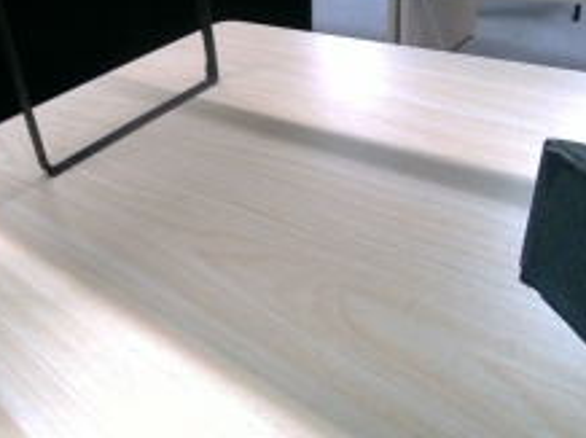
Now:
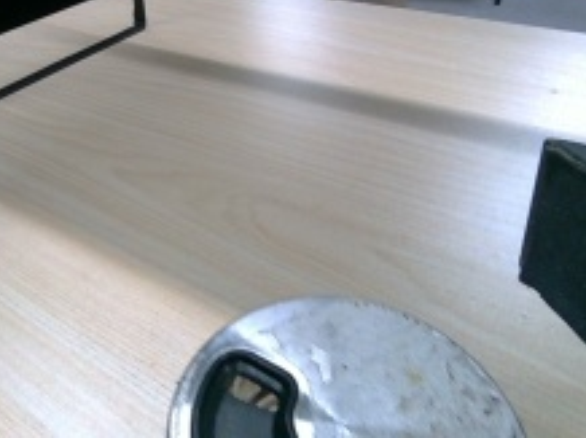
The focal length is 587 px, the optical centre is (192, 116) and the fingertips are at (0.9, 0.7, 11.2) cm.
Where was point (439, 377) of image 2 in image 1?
out of view
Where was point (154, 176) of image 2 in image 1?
[236, 257]
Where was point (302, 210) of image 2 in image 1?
[395, 306]
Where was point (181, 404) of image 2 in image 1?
out of view
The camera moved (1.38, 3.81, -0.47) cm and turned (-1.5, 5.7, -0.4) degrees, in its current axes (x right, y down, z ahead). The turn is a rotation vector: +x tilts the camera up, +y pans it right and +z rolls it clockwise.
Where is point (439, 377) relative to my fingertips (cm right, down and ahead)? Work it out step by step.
Match in image 1: out of view, so can't triangulate
Depth by eye ≈ 9.5 cm
Right of the camera = (x − centre x) × depth / focal length = (439 − 192) × 9.5 / 587 = 4.0 cm
Down from the camera = (y − centre y) × depth / focal length = (377 − 116) × 9.5 / 587 = 4.2 cm
Offset = (right, down, depth) − fingertips = (4.0, 4.2, 9.5) − (0.9, 0.7, 11.2) = (3.1, 3.5, -1.7) cm
Between the fingers? no
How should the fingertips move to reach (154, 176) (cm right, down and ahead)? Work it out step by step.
Match in image 1: (236, 257)
Lens distortion: small
Corrected for the turn = (236, 257) rotated by (1.5, -5.7, 0.4) degrees = (177, 241)
Shift in y = 241 − 176 = 65 px
Pixels from centre = 241 − 116 = 125 px
Depth = (focal length × move down − pixels from centre × move ahead) / shift = (587 × 3.81 − 125 × (-0.47)) / 65 = (2236.47 − (-58.75)) / 65 = 2295.22 / 65 = 35.3 cm
Right of the camera = (x − centre x) × depth / focal length = (154 − 192) × 35.3 / 587 = -2.3 cm
Down from the camera = (y − centre y) × depth / focal length = (176 − 116) × 35.3 / 587 = 3.6 cm
Offset = (right, down, depth) − fingertips = (-2.3, 3.6, 35.3) − (0.9, 0.7, 11.2) = (-3.2, 2.9, 24.1) cm
Between the fingers? no
